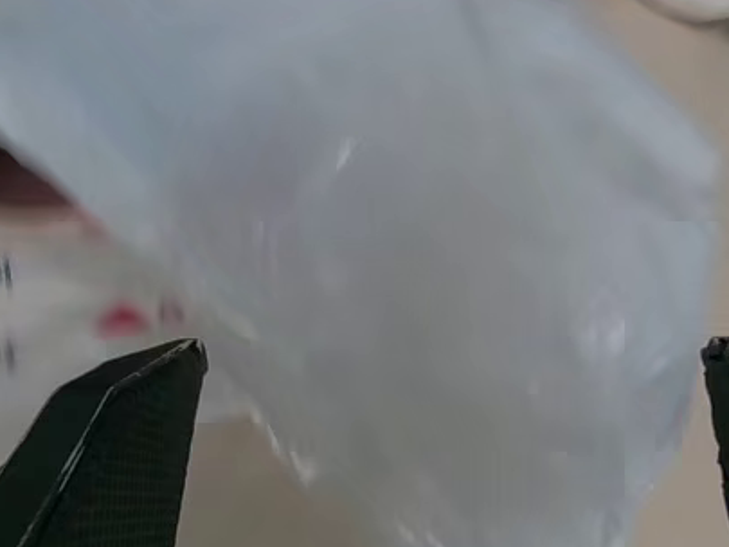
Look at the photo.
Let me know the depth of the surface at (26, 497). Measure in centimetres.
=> 6.2 centimetres
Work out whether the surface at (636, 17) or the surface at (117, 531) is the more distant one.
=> the surface at (636, 17)
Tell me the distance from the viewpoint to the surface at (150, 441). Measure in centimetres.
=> 8.2 centimetres
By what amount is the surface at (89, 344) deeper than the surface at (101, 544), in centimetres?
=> 9.2 centimetres
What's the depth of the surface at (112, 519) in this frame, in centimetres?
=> 7.1 centimetres
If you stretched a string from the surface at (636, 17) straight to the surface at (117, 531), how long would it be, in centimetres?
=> 45.2 centimetres
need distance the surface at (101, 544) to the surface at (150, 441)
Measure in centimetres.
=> 1.6 centimetres
